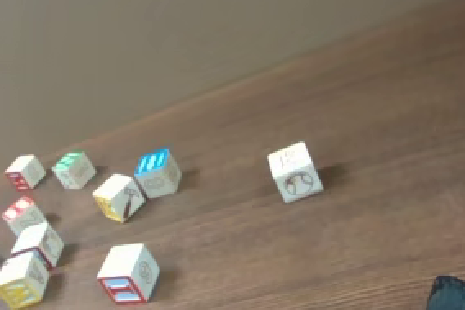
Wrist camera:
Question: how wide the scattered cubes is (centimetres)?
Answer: 4.5 centimeters.

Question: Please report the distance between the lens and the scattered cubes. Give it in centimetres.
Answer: 36.6 centimeters.

